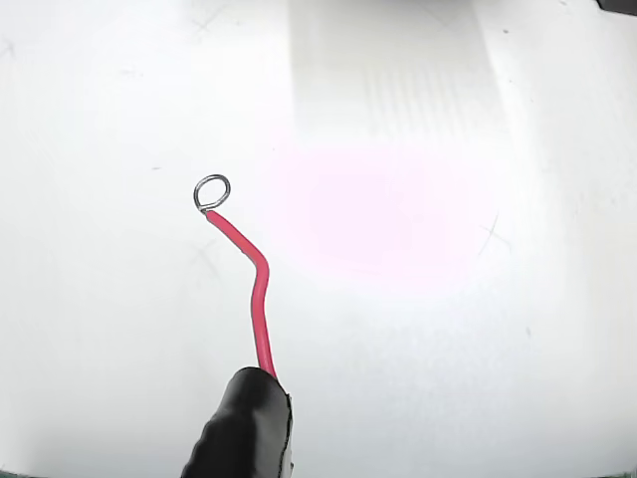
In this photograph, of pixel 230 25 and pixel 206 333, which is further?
pixel 230 25

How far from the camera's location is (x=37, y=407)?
0.226m

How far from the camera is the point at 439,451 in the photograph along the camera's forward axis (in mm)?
226

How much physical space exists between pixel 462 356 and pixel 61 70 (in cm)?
22.3

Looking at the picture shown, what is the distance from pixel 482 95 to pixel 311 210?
96 millimetres

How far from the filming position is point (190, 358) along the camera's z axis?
23.8cm

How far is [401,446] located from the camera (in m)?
0.227

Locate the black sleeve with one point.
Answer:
[244, 427]

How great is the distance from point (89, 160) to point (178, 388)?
108mm

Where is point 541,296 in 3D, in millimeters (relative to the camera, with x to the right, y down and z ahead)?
(78, 21, 253)

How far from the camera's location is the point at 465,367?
24.0 centimetres

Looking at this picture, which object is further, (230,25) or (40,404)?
(230,25)

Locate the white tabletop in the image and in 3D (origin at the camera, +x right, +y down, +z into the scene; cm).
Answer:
(478, 329), at (5.2, 3.2, 24.7)

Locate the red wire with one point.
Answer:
(255,290)

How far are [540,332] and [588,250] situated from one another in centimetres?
4.3

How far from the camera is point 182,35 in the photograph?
0.306m

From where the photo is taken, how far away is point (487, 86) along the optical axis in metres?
0.297

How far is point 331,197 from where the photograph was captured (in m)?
0.268

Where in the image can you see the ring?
(211,191)

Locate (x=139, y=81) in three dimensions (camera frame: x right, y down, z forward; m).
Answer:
(-0.090, -0.073, 0.293)
